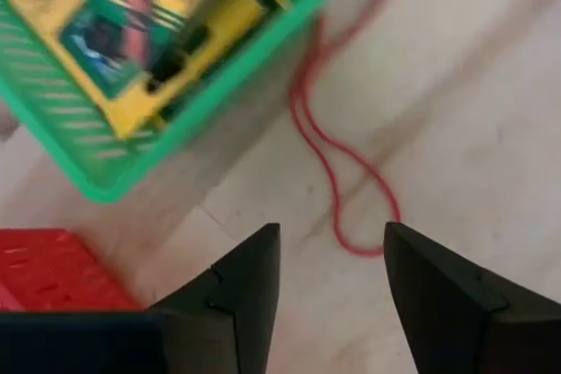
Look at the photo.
With respect to the gripper tips, the lateral displacement of the red basket at (x=19, y=269) is 11.7 centimeters left.
Getting the TCP in line with the green basket at (x=106, y=164) takes 7.6 centimeters left and 1.6 centimeters up.
